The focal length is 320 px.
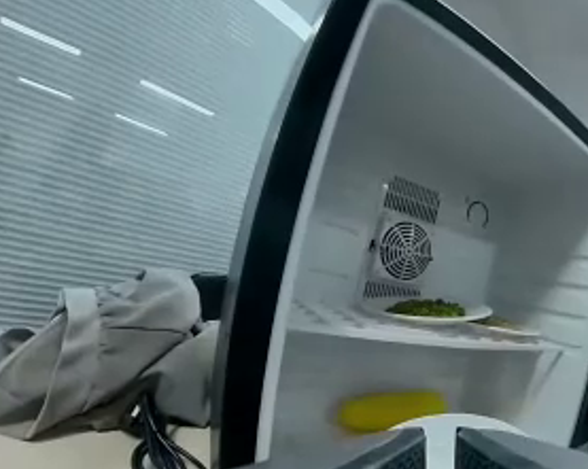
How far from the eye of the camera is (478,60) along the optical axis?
0.691 feet

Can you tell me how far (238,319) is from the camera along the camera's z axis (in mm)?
181

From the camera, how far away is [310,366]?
0.397 metres

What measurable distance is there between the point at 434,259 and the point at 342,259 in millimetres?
139

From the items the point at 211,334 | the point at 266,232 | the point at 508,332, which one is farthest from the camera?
the point at 211,334

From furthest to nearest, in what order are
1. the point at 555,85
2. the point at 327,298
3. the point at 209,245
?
the point at 555,85, the point at 209,245, the point at 327,298

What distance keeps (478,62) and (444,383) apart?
443mm

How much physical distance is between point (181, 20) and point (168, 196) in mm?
603

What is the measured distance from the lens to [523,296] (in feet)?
1.222

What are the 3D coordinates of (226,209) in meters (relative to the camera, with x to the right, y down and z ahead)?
(-0.254, -0.095, 1.280)

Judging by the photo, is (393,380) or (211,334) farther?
(211,334)

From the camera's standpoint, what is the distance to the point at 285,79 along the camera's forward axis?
1.339m

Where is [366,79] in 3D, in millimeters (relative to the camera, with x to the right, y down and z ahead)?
(58, -147, 288)

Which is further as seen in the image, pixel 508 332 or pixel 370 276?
pixel 370 276

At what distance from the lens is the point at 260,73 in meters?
1.283

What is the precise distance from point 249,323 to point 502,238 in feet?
1.431

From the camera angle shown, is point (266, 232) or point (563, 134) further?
point (563, 134)

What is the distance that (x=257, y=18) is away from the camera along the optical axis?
4.071 ft

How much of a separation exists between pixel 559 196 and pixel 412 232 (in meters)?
0.224

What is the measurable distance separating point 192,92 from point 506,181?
3.611 ft

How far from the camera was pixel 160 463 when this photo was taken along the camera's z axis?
12.33 inches

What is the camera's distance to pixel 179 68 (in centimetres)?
112.9

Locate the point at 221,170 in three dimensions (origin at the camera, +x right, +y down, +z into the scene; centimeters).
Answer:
(-26.9, -23.1, 125.7)
